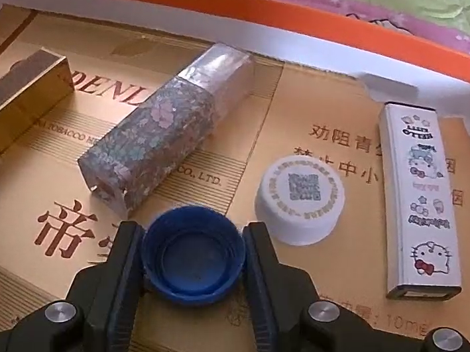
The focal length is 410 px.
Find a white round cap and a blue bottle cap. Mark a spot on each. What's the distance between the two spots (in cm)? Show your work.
White round cap: at (301, 195), depth ≈ 12.8 cm
Blue bottle cap: at (190, 249), depth ≈ 12.5 cm
Gap in the image plane ≈ 3.9 cm
Depth gap = 12.8 − 12.5 = 0.3 cm
Total distance = √(gap in the image plane² + depth gap²) = √(3.9² + 0.3²) = 3.9 cm
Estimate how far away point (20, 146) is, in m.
0.159
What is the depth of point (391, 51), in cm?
15.8
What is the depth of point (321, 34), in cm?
16.7
